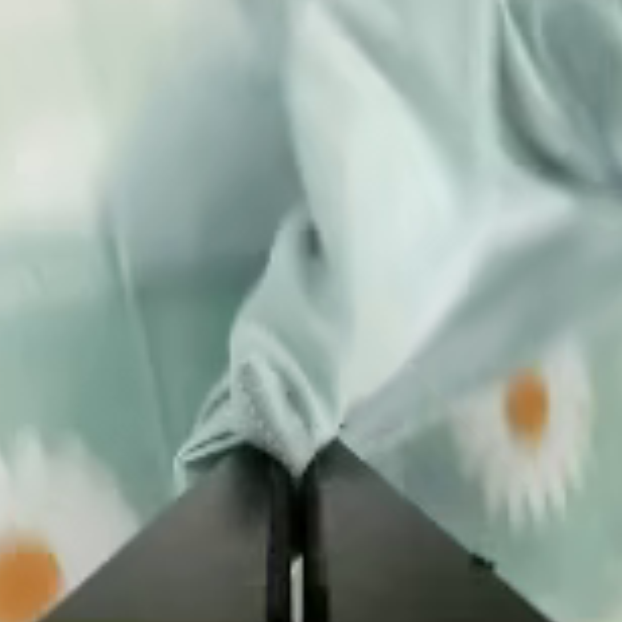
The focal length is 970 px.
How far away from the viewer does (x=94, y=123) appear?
0.402 metres

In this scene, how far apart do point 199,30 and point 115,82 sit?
4.5 centimetres

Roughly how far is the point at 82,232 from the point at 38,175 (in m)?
0.029

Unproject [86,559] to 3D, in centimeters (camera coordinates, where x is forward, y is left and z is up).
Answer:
(41.7, 9.6, -10.7)

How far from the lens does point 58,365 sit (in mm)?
404

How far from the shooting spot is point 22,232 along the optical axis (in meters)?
0.393

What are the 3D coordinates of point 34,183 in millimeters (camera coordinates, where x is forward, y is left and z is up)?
(393, 112, 52)

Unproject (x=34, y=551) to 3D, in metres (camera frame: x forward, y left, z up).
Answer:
(0.405, 0.116, -0.101)

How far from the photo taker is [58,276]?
40.1 cm

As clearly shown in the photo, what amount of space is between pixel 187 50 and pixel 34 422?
170mm

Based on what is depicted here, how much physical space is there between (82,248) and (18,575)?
13.9cm

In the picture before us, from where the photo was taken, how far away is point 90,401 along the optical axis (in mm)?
411

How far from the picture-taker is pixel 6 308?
1.286 feet

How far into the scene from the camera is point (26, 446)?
400 mm

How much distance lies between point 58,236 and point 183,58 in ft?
0.306

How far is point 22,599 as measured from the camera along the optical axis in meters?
0.403

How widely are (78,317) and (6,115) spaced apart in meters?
0.087

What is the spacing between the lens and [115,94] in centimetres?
40.4
